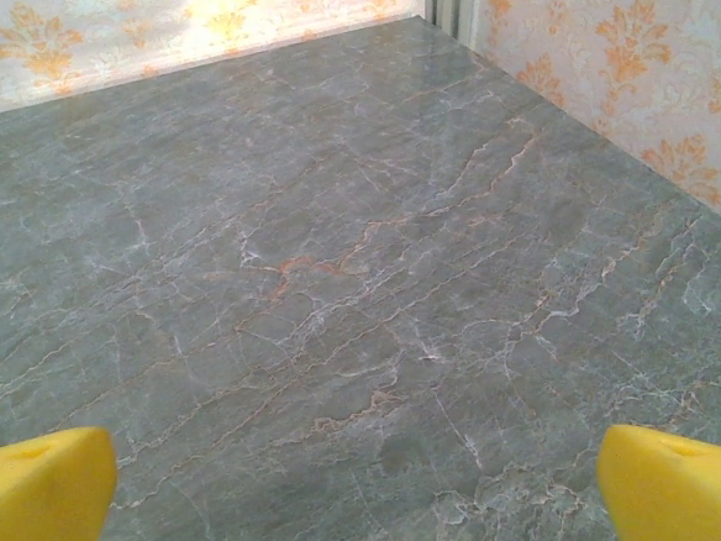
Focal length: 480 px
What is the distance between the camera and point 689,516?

2.8in

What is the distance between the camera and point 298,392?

7.3in

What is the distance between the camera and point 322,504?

6.2in

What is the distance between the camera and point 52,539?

3.0in

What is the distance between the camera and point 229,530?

6.0in

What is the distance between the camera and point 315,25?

17.1in

